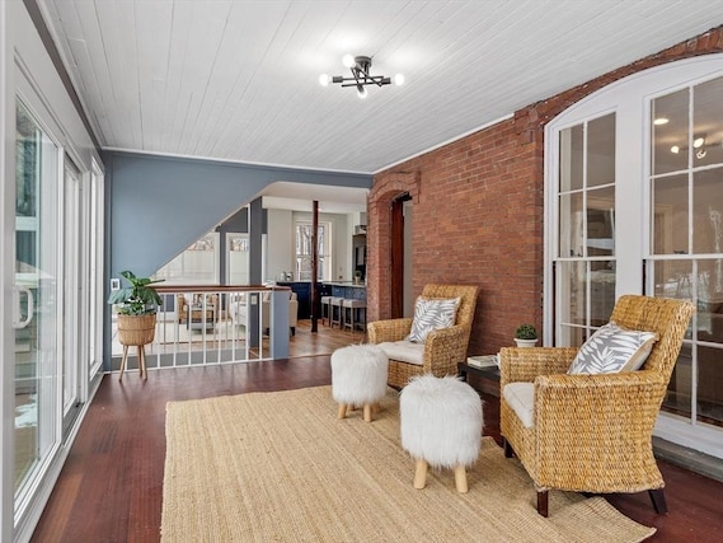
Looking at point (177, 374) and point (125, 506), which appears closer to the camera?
point (125, 506)

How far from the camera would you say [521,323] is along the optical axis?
382cm

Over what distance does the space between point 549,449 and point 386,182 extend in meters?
4.42

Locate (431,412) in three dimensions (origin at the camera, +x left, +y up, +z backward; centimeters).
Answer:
(-34, -69, -224)

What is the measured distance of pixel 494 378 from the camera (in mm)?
3014

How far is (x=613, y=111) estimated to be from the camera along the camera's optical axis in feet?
10.3

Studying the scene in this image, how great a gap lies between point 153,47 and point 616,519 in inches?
138

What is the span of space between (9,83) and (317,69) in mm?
1829

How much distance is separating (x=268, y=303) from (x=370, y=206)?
2222 mm

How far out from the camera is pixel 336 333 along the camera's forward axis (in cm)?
815

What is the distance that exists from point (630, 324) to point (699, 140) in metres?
1.25

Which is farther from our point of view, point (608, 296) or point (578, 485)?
point (608, 296)

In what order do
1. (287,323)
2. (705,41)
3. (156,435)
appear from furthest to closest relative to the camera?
(287,323), (156,435), (705,41)

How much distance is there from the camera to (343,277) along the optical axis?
11.7m

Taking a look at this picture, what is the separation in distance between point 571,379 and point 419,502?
92cm

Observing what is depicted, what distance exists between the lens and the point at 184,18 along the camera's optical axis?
2450 millimetres

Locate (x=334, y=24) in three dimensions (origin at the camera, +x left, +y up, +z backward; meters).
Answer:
(0.14, 1.34, -2.50)

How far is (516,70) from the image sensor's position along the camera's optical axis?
305 cm

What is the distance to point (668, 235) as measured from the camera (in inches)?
111

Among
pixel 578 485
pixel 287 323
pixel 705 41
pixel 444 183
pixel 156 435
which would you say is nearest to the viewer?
pixel 578 485

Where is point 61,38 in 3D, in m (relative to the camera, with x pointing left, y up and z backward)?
(1.72, 1.33, -2.70)

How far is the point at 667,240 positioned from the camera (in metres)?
2.84
